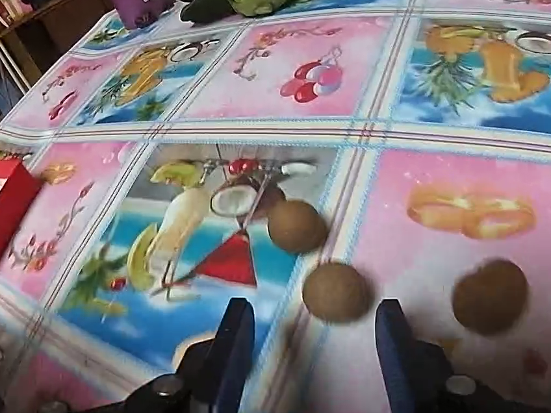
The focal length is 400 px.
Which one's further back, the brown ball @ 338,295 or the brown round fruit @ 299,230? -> The brown round fruit is the more distant one.
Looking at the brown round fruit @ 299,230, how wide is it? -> I'd estimate 0.9 inches.
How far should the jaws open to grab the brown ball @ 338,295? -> Roughly 0.9 inches.
